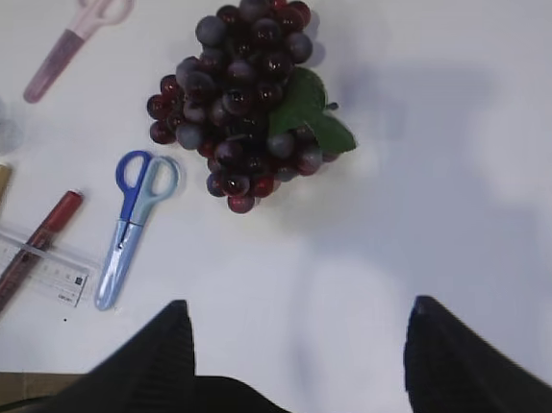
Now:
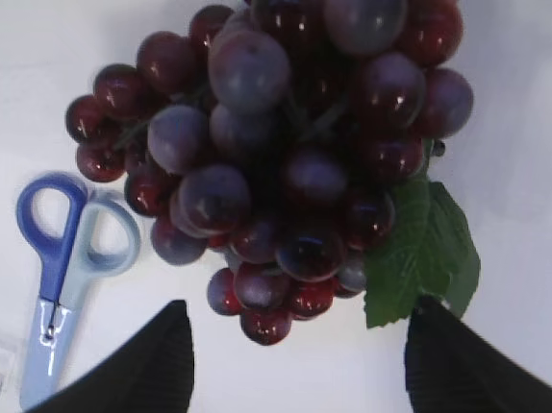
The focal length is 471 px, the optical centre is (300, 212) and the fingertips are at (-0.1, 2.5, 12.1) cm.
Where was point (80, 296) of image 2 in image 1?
[142, 215]
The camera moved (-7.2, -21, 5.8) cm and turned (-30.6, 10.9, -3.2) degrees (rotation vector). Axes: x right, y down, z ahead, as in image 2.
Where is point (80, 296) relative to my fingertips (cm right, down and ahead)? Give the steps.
Same point in image 1: (142, 215)
Lens distortion: small
With the camera's turn undone = (142, 215) rotated by (30.6, -10.9, 3.2) degrees = (1, -93)
Shift in y = -93 - 296 = -389 px
Pixels from centre = -93 - 212 = -305 px
Depth = (focal length * move down - pixels from centre * move ahead) / shift = (471 * (-21) - (-305) * 5.8) / (-389) = (-9891 - (-1769)) / (-389) = -8122 / (-389) = 20.9 cm
Right of the camera = (x - centre x) * depth / focal length = (80 - 300) * 20.9 / 471 = -9.8 cm
Down from the camera = (y - centre y) * depth / focal length = (296 - 212) * 20.9 / 471 = 3.7 cm
Offset = (right, down, depth) - fingertips = (-9.8, 3.7, 20.9) - (-0.1, 2.5, 12.1) = (-9.7, 1.2, 8.8) cm
If I closed now, would that point be between the fingertips? no
